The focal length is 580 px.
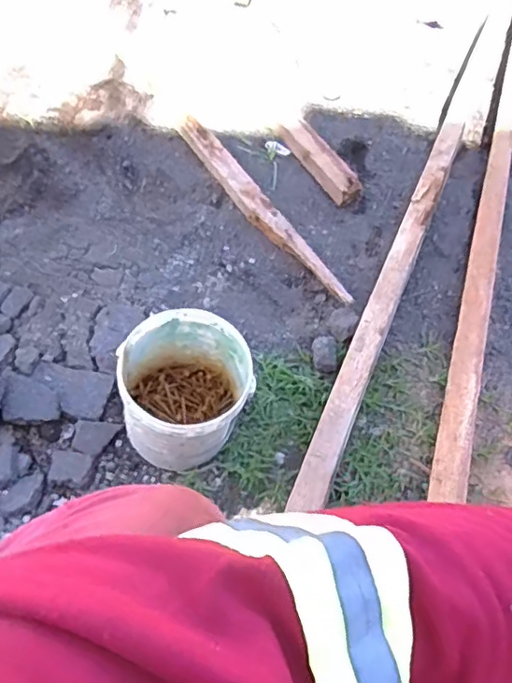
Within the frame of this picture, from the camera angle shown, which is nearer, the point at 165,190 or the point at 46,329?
the point at 46,329

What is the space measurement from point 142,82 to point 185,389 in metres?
0.756

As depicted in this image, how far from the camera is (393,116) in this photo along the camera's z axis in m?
1.261

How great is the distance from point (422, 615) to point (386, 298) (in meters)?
0.792

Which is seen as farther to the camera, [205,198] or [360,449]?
[205,198]

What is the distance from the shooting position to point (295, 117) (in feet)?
4.019

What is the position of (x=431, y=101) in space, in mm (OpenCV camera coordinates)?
(397, -544, 1296)

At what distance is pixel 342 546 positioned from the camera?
0.607 ft

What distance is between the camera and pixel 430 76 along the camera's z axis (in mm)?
1357

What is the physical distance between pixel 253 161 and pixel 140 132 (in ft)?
0.803

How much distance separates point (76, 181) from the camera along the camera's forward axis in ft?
3.668

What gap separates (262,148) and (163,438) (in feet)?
2.298

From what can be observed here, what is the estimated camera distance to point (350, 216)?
1.112 m

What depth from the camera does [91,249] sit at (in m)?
1.034

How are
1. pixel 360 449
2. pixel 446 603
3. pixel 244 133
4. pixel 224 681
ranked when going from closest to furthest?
pixel 224 681 → pixel 446 603 → pixel 360 449 → pixel 244 133

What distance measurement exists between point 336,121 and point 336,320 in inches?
19.73

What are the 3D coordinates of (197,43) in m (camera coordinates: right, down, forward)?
(-0.139, -0.712, 1.369)

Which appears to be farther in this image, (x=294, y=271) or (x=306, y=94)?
(x=306, y=94)

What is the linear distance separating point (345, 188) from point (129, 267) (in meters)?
0.424

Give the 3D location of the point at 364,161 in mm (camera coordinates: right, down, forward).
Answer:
(225, -373, 1185)

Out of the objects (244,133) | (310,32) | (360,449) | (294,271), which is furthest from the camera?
(310,32)

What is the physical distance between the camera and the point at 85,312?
0.978 meters

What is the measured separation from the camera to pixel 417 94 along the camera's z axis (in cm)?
131.2
